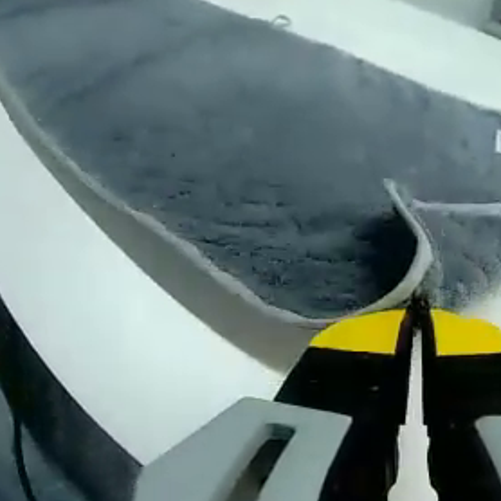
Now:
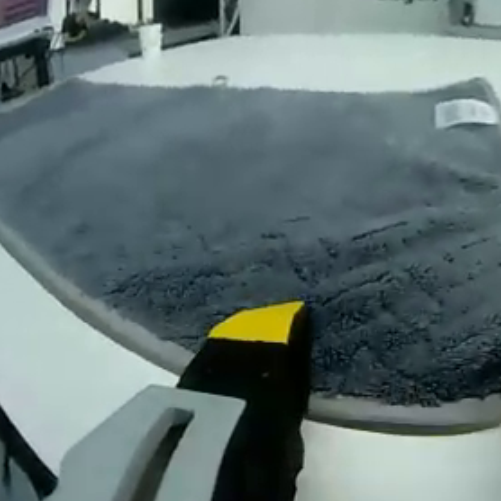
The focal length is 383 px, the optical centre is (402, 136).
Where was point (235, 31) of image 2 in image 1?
out of view
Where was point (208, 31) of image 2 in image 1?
out of view
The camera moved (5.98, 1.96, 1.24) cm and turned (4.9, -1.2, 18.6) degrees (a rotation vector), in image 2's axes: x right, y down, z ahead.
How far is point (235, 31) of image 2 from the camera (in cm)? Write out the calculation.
In image 1: out of view, so can't triangulate
Depth by eye ≈ 272.4 cm
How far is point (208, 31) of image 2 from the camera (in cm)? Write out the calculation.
In image 1: out of view, so can't triangulate
Depth by eye ≈ 258.6 cm
